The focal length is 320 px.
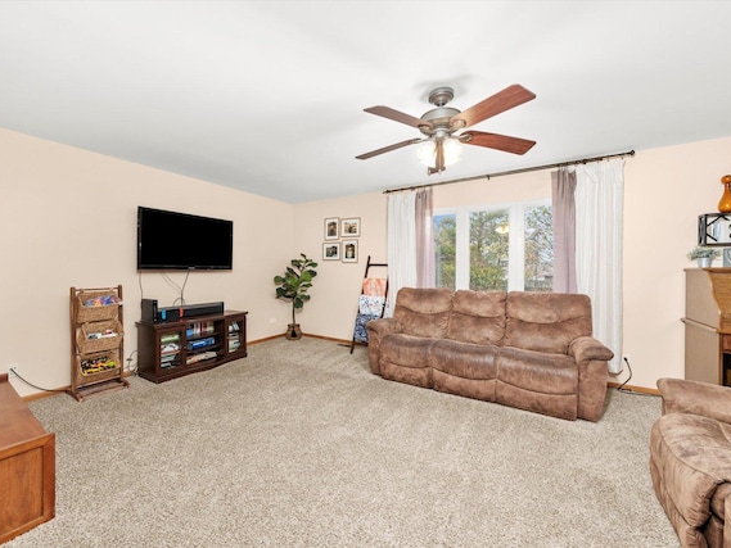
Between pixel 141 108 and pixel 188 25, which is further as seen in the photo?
pixel 141 108

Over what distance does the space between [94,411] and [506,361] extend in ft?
11.4

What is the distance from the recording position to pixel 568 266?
337cm

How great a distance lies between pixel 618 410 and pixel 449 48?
3.07 m

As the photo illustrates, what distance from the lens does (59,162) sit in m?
2.89

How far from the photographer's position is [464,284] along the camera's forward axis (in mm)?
4106

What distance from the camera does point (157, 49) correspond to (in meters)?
1.64

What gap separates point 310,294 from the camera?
5.41m

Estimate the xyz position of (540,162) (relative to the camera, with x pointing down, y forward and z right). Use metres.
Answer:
(-1.19, 3.45, 1.86)

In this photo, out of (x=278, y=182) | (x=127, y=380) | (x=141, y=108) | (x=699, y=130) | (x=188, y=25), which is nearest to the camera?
(x=188, y=25)

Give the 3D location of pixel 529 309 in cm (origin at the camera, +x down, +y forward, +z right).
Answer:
(37, 326, 166)

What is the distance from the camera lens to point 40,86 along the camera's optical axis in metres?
1.96

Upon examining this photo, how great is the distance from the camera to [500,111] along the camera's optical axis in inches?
67.0

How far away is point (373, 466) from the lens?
192 centimetres

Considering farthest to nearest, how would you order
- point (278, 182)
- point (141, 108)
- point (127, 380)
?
1. point (278, 182)
2. point (127, 380)
3. point (141, 108)

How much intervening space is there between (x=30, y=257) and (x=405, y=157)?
11.8 feet

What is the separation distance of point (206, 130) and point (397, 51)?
176cm

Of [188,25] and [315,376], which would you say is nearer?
[188,25]

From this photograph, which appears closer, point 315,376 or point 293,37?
point 293,37

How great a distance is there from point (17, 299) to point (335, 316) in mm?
3576

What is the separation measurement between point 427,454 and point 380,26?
2414 millimetres

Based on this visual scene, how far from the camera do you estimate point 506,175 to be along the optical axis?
3774 millimetres

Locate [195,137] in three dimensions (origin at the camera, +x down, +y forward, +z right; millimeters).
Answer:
(-1198, 2764, -1497)
